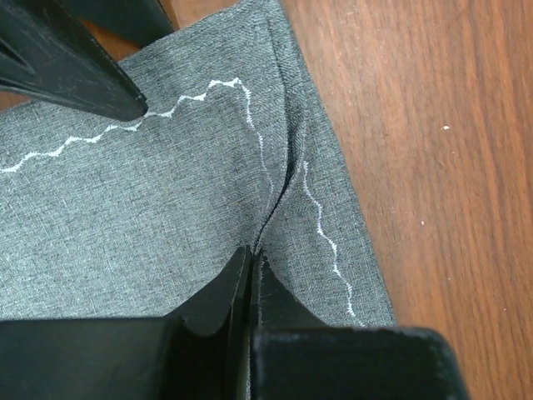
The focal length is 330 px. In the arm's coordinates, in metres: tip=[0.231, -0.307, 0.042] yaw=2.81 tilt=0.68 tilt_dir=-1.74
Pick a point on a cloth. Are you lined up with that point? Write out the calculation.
Cloth: at (122, 216)
Where the gripper would land if lowered straight down: (260, 243)
Gap right in the image ≈ -0.076 m
Gap up in the image ≈ 0.012 m
Image right, in the arm's axes = (cos(yaw), sin(yaw)) = (cos(2.81), sin(2.81)) = (-0.946, 0.326)
Image up, in the arm's axes = (-sin(yaw), cos(yaw)) = (-0.326, -0.946)
Move = gap right × image right + gap up × image up = -0.076 × (-0.946, 0.326) + 0.012 × (-0.326, -0.946) = (0.068, -0.036) m
New position = tip + move = (0.231, -0.307) + (0.068, -0.036) = (0.299, -0.343) m
Distance to move = √(0.068² + (-0.036)²) = 0.077 m
Lined up (within 0.02 m)? 0.077 ≥ 0.02, so no
